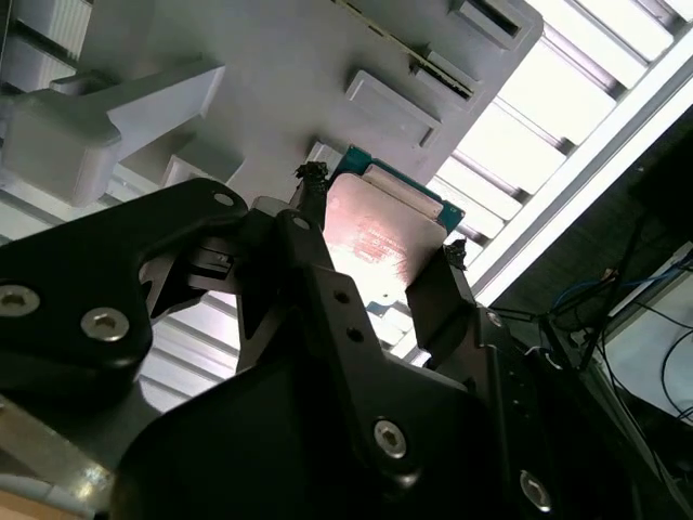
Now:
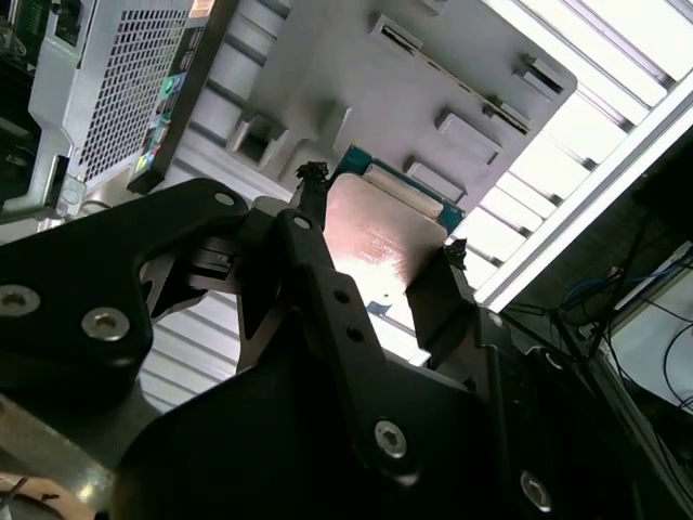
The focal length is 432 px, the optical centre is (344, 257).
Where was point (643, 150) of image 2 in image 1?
[638, 126]
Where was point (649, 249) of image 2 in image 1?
[645, 250]
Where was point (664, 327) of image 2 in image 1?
[662, 334]
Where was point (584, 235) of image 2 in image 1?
[575, 235]
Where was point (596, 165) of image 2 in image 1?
[574, 147]
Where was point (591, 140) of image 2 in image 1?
[567, 111]
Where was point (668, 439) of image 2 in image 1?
[666, 450]
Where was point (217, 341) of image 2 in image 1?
hidden
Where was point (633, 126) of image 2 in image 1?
[625, 90]
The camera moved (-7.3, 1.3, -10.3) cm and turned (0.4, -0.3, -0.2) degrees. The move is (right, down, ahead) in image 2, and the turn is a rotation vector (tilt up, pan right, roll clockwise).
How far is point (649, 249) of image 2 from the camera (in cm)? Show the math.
Match in image 1: (645, 250)
Lens distortion: small
Corrected for the turn = (645, 250) rotated by (-0.4, 0.3, 0.2) degrees = (648, 254)
Shift in y = 254 - 249 = 5 px, too small to triangulate
Depth ~ 127.3 cm
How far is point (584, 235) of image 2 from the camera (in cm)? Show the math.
Match in image 1: (575, 235)
Lens distortion: small
Corrected for the turn = (575, 235) rotated by (-0.4, 0.3, 0.2) degrees = (578, 239)
Shift in x = 578 - 584 = -6 px, too small to triangulate
Depth ~ 131.8 cm
